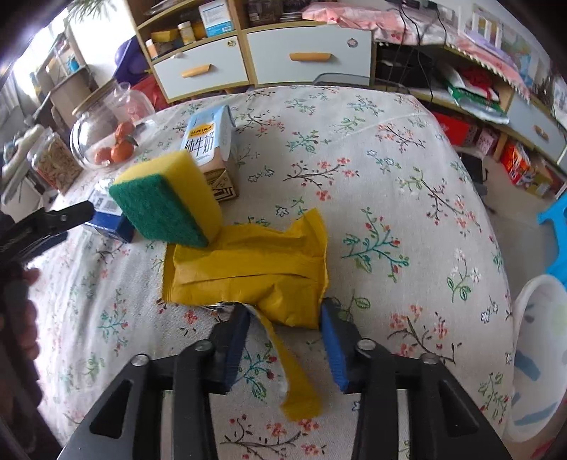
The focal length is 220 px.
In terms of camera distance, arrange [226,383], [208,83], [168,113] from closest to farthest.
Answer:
[226,383] → [168,113] → [208,83]

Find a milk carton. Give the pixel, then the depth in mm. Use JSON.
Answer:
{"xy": [209, 144], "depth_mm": 161}

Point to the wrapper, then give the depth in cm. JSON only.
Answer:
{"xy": [248, 268], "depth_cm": 12.5}

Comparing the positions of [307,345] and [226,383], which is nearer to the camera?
[226,383]

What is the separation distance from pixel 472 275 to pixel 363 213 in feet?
0.322

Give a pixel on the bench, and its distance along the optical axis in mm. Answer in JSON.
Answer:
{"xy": [389, 184], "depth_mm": 160}

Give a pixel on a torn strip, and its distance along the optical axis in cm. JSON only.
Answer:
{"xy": [298, 382], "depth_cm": 10.0}

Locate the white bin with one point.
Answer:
(542, 354)

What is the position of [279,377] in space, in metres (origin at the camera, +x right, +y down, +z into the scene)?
(-0.003, 0.073, 0.110)

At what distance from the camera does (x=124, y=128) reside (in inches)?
8.59

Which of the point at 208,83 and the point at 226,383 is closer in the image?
the point at 226,383

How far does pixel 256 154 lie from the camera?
0.644 ft

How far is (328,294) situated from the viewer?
0.423 ft

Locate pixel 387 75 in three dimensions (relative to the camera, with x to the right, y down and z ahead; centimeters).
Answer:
(31.3, -52.8, 45.0)

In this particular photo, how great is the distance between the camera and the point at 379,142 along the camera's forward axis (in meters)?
0.185

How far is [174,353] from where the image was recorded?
4.79 inches

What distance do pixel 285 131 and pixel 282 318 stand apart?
0.188 meters

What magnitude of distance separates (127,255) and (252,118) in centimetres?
20.9

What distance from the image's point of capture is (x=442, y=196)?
148 millimetres

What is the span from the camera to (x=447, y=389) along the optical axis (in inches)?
1.90

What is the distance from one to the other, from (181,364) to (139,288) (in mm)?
118

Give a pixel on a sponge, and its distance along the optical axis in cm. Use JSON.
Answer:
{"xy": [167, 201], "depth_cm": 10.7}

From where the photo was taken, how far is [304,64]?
18.90 inches
